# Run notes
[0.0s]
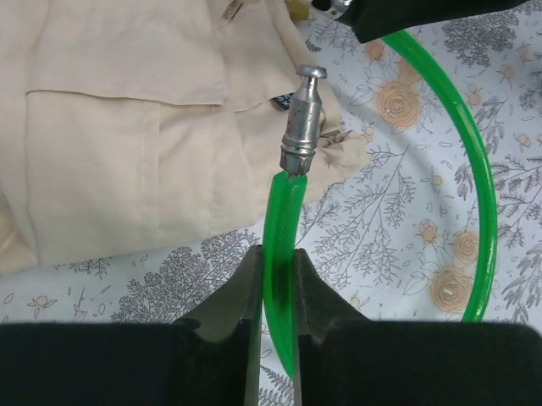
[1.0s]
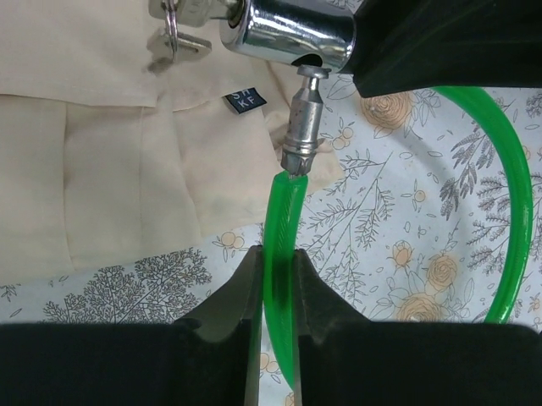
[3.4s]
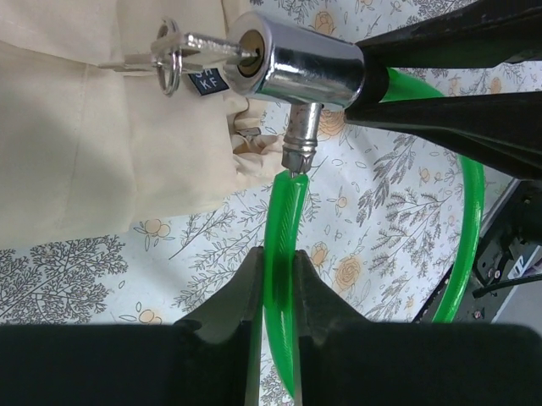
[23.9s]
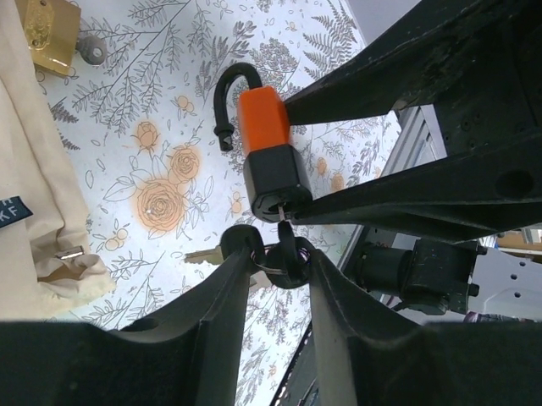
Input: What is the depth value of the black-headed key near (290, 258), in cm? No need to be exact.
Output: 13
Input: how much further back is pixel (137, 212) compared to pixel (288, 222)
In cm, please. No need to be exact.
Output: 15
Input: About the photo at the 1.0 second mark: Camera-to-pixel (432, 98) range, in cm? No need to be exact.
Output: 27
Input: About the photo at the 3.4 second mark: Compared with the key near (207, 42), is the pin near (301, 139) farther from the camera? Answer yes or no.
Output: Yes.
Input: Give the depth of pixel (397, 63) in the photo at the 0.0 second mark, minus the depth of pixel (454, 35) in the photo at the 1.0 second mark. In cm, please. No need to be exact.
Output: 23
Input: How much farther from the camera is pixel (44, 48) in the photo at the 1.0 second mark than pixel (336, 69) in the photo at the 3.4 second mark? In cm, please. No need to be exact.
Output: 7
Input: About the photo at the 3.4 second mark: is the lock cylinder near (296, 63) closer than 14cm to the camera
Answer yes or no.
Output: Yes.
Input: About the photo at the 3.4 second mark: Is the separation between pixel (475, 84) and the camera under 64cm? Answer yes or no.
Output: Yes.
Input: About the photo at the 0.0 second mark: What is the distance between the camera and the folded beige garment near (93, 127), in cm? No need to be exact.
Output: 23
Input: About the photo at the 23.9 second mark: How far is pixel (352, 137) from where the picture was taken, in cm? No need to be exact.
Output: 49
